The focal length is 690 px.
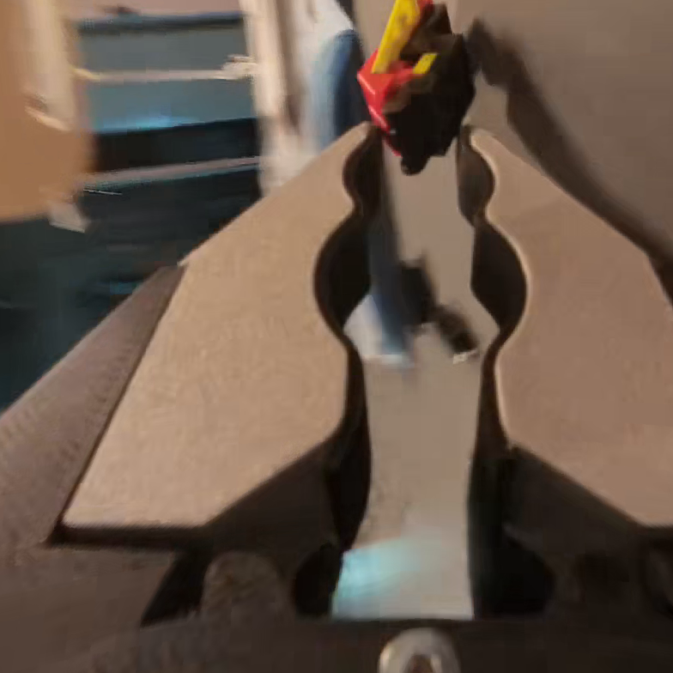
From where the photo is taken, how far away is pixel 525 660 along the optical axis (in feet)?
0.181

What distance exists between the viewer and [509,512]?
0.263 ft

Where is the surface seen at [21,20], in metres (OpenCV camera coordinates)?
(-0.216, -0.224, 0.478)

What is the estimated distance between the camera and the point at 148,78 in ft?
1.791

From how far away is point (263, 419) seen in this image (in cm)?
7.8

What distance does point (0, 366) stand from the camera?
5406mm

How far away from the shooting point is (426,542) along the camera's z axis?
0.297 m

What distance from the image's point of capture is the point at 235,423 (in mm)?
79

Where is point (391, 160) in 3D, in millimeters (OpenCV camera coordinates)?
(20, -64, 235)

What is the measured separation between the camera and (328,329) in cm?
8.7

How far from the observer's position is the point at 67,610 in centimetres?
6.6

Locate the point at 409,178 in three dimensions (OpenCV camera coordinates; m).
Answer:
(0.025, -0.054, 0.219)
